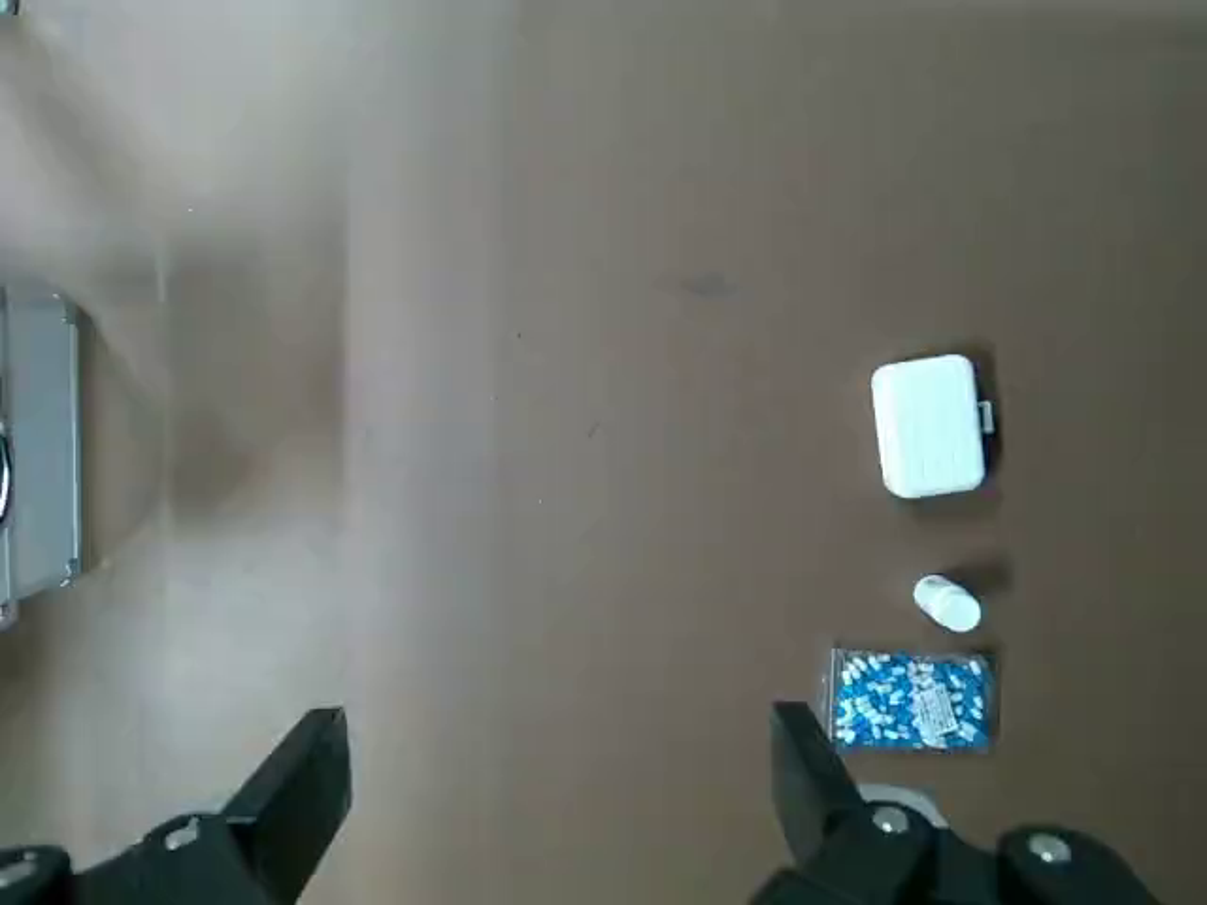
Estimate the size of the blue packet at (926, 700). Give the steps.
Physical size ≈ 13.9 cm
Endpoints: (831, 698), (995, 702)
Size in the image = √((995 − 831)² + (702 − 698)²) = 164 px
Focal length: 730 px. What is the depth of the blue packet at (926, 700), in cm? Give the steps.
Depth = focal length × physical size / size in the image = 730 × 13.9 / 164 = 61.9 cm
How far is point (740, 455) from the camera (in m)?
0.61
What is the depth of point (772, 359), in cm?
60.6
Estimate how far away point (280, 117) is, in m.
0.60
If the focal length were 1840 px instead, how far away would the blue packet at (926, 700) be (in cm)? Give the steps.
Depth = focal length × physical size / size in the image = 1840 × 13.9 / 164 = 156.0 cm
